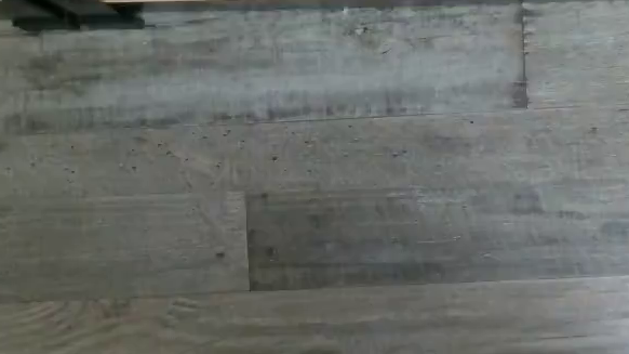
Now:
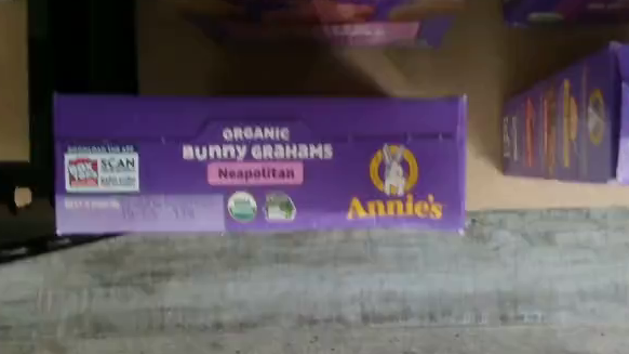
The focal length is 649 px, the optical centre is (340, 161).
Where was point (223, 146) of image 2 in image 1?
out of view
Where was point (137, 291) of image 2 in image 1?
[69, 93]
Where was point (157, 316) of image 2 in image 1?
[86, 115]
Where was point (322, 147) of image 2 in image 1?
out of view
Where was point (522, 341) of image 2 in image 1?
[405, 130]
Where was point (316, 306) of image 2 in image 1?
[228, 105]
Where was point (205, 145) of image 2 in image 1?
out of view
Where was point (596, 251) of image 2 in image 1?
[467, 53]
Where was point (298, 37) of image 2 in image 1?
out of view
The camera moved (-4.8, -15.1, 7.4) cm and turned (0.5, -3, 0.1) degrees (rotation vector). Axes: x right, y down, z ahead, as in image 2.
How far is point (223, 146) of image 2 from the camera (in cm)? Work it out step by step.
Same point in image 1: out of view, so can't triangulate
Estimated depth: about 21.3 cm
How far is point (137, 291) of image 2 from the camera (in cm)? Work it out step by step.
Same point in image 1: (69, 93)
Lens distortion: small
Corrected for the turn = (69, 93) rotated by (-0.5, 3, -0.1) degrees = (108, 100)
Parallax in y = 100 - 291 = -191 px
Pixels from centre = 100 - 161 = -61 px
Depth = (focal length * move down - pixels from centre * move ahead) / parallax = (649 * (-15.1) - (-61) * 7.4) / (-191) = (-9799.9 - (-451.4)) / (-191) = -9348.5 / (-191) = 48.9 cm
